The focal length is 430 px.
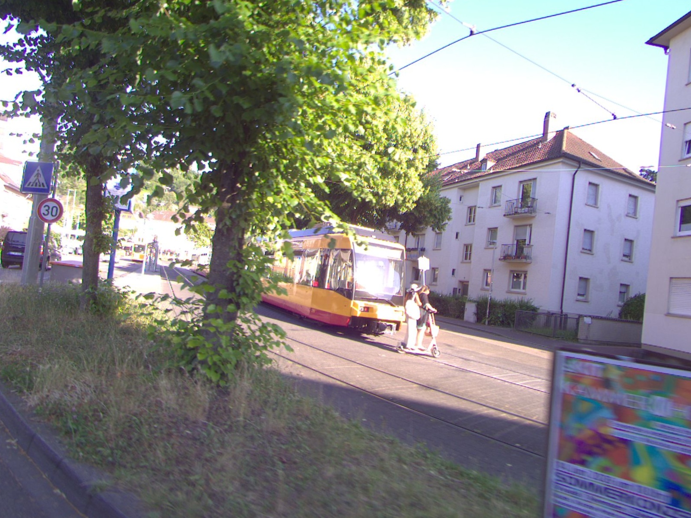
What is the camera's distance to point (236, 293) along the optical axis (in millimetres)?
4611

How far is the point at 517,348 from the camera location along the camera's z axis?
1551 centimetres

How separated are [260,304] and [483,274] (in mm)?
27990

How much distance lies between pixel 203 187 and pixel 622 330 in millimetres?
23110

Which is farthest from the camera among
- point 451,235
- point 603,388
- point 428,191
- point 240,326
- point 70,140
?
point 451,235

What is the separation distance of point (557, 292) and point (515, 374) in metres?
17.9

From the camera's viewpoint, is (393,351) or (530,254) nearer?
(393,351)

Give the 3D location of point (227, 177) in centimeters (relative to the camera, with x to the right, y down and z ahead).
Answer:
(-131, -88, 481)

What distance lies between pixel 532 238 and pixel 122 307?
24511 mm

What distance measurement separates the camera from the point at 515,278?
27951 mm

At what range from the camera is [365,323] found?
13.0 meters

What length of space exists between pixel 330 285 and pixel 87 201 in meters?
7.25

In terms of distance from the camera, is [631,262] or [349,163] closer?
[349,163]

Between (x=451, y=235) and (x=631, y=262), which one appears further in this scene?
(x=451, y=235)

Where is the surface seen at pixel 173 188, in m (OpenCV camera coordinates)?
(-1.75, -0.68, 4.40)

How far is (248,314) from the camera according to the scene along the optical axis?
4904 millimetres

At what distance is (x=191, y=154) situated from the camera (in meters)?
3.96

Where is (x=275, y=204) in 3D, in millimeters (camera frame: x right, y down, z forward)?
(-763, -572, 4675)

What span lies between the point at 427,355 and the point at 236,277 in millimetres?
7464

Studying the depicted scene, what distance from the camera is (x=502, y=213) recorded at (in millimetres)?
29493

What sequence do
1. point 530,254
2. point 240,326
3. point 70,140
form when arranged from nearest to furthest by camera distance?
point 240,326 < point 70,140 < point 530,254

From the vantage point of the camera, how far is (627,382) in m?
10.2

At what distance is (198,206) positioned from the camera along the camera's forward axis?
16.8 ft
